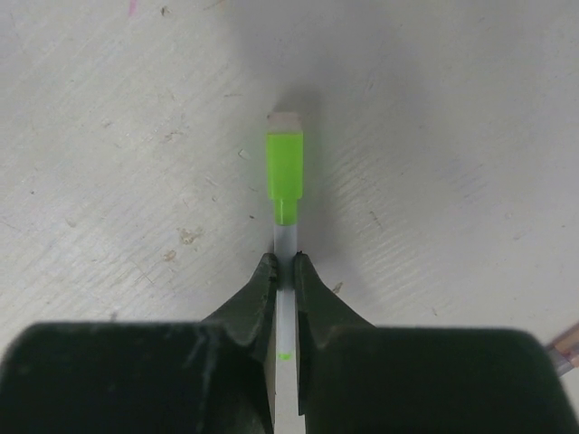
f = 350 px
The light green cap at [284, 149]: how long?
0.041 meters
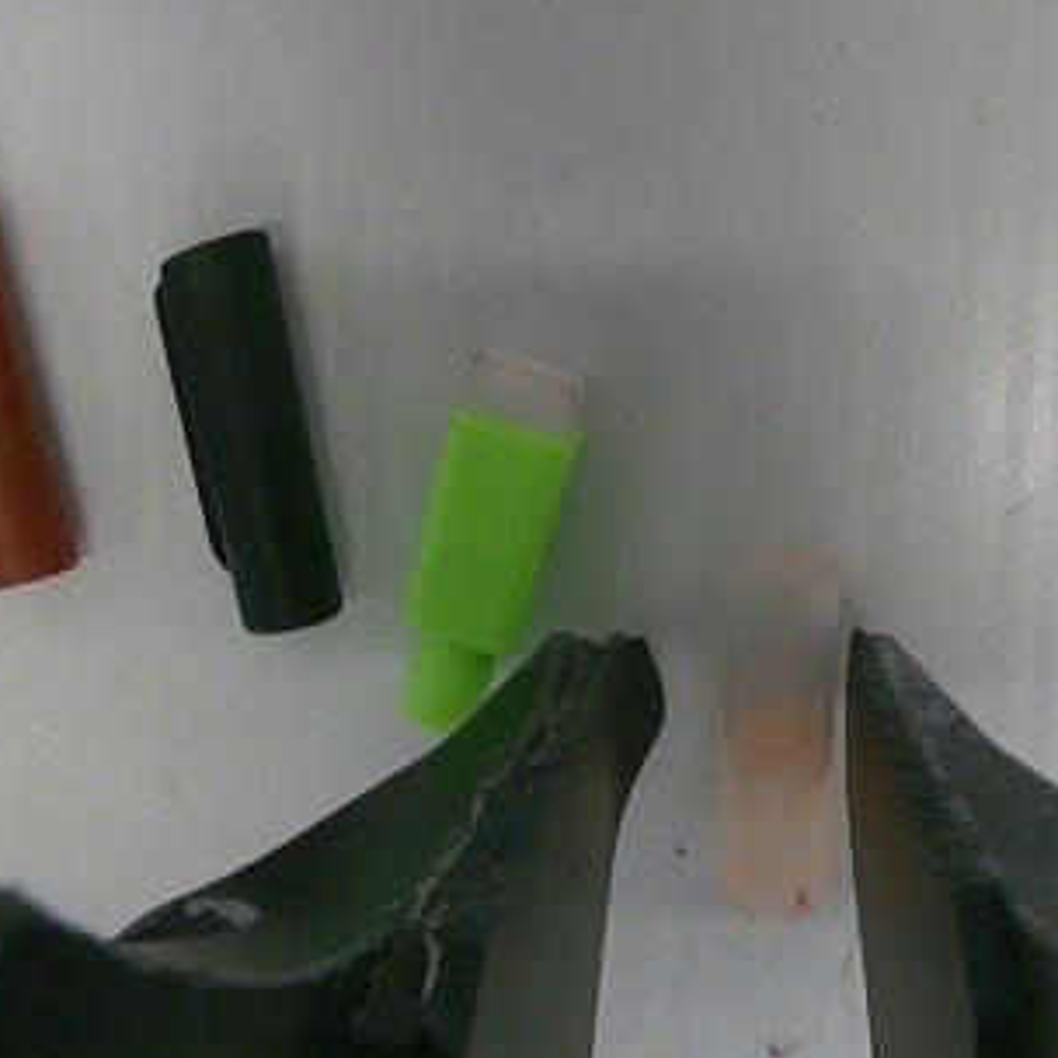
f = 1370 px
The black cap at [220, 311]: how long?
0.041 meters
